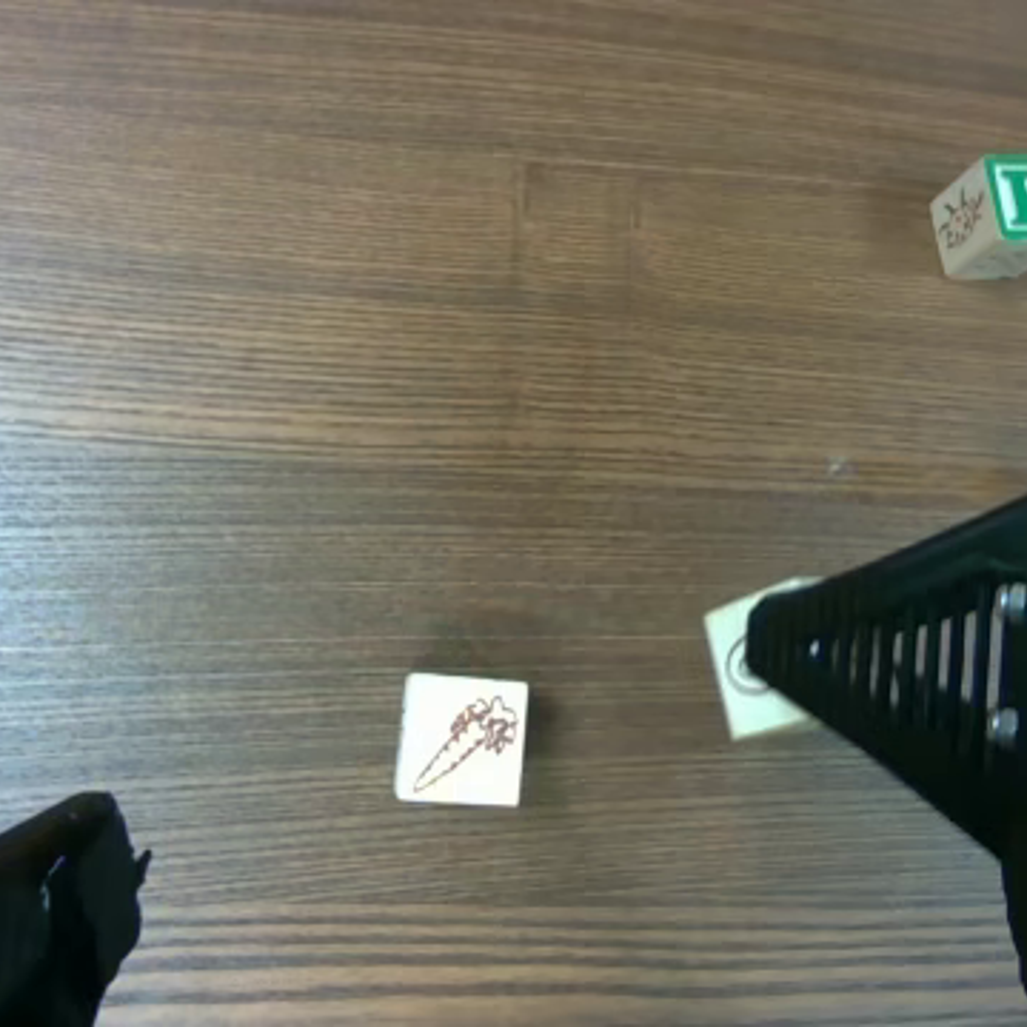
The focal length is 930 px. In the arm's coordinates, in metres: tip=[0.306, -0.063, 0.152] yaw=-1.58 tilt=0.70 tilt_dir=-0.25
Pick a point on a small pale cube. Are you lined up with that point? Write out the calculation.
Small pale cube: pixel (460, 711)
Where the gripper would land if it went straight down: (470, 770)
Gap right in the image ≈ -0.003 m
Gap up in the image ≈ 0.014 m
Image right, in the arm's axes = (cos(yaw), sin(yaw)) = (cos(-1.58), sin(-1.58)) = (-0.009, -1.000)
Image up, in the arm's axes = (-sin(yaw), cos(yaw)) = (1.000, -0.009)
Move = gap right × image right + gap up × image up = -0.003 × (-0.009, -1.000) + 0.014 × (1.000, -0.009) = (0.014, 0.003) m
New position = tip + move = (0.306, -0.063) + (0.014, 0.003) = (0.320, -0.060) m
Length of the move = √(0.014² + 0.003²) = 0.014 m
Lined up (within 0.02 m)? 0.014 < 0.02, so yes
